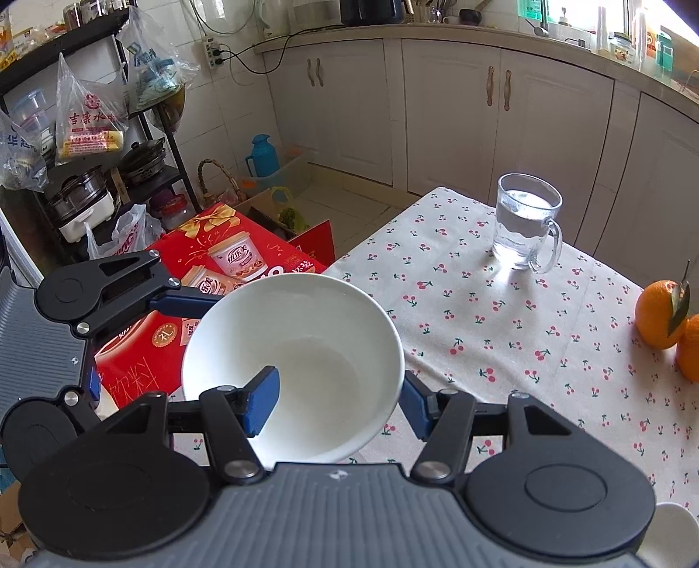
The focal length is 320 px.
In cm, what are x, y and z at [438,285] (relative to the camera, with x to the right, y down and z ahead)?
(11.4, -1.6, 35.7)

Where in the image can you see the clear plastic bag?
(89, 127)

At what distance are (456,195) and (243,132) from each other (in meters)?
1.452

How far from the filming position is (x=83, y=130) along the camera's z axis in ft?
2.263

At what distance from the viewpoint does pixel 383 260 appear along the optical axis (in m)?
0.395

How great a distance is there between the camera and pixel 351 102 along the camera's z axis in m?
1.233

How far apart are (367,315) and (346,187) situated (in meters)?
1.572

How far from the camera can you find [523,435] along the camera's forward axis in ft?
0.219

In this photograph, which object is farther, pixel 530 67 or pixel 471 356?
pixel 530 67

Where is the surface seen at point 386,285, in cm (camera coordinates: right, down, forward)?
(5.5, -1.7, 36.6)

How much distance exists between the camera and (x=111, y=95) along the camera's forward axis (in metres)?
0.709

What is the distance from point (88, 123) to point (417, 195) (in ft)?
4.355

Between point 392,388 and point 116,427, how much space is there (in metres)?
0.106

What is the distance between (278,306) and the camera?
0.171m

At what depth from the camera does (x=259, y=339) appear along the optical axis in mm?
172

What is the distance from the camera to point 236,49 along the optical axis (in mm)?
1205

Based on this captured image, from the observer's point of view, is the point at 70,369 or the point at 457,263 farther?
the point at 457,263

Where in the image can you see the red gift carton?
(174, 323)

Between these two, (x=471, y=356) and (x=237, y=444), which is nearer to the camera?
(x=237, y=444)
